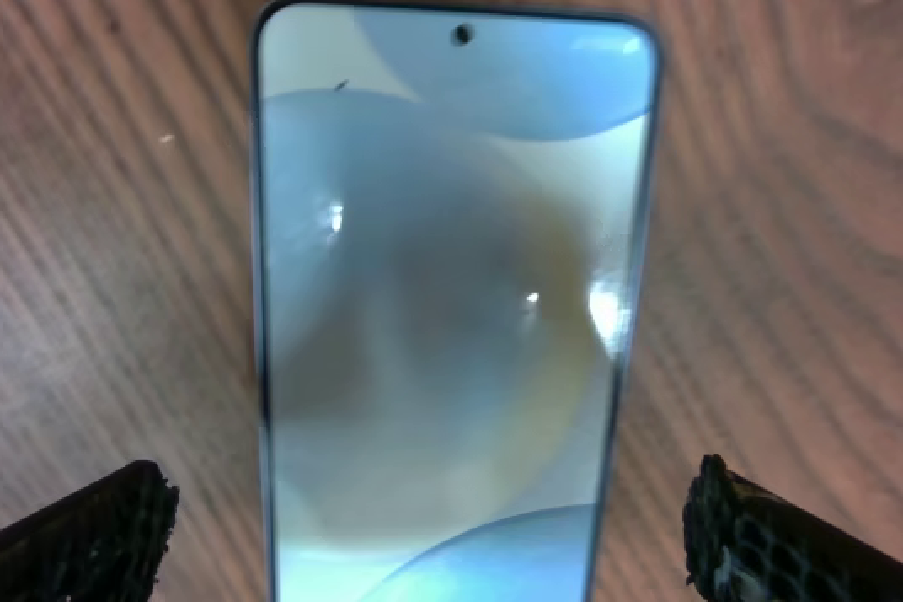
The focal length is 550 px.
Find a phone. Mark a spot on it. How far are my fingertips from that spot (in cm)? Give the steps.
Where the fingertips would meet: pixel (430, 493), depth ≈ 9.5 cm
Phone: pixel (455, 120), depth ≈ 10.1 cm
Forward = object depth − fingertip depth = 10.1 − 9.5 = 0.6 cm
Right of the fingertips ≈ 0.5 cm
Down from the fingertips ≈ -6.7 cm
Distance = √(forward² + right² + down²) = √(0.6² + 0.5² + (-6.7)²) = 6.7 cm
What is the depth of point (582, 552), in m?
0.126
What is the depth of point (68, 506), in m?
0.074
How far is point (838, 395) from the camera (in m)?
0.132
